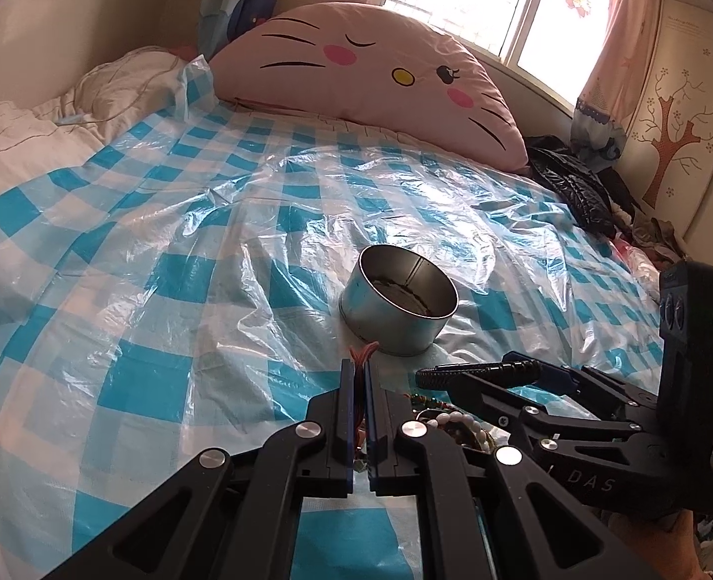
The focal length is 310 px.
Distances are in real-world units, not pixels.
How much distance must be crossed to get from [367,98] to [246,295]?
30.97 inches

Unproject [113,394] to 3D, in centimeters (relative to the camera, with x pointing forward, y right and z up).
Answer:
(13.2, -14.3, -6.2)

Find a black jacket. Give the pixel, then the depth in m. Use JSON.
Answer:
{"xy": [575, 185], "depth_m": 0.854}

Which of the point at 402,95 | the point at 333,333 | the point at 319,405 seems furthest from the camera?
the point at 402,95

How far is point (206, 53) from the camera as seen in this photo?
603 millimetres

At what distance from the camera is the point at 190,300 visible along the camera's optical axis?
226mm

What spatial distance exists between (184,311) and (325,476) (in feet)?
0.656

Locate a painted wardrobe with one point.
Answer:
(680, 115)

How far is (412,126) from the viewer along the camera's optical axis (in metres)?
0.830

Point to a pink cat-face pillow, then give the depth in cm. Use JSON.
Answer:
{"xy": [370, 75], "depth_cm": 73.6}

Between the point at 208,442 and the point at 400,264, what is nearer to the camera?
the point at 208,442

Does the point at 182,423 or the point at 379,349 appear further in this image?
the point at 379,349

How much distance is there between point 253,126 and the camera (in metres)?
0.659

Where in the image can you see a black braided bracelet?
(475, 368)

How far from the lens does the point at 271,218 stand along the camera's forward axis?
0.339m

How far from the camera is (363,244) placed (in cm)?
35.7

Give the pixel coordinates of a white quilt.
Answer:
(5, 140)

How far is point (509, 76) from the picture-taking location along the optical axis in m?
0.950

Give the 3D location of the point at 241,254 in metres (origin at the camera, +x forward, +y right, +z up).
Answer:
(0.272, -0.107, 0.033)

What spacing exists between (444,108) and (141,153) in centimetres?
82.2

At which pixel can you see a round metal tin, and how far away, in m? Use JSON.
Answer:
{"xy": [385, 328], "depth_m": 0.245}

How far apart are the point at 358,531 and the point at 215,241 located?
0.278m

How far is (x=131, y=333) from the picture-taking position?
0.564 feet
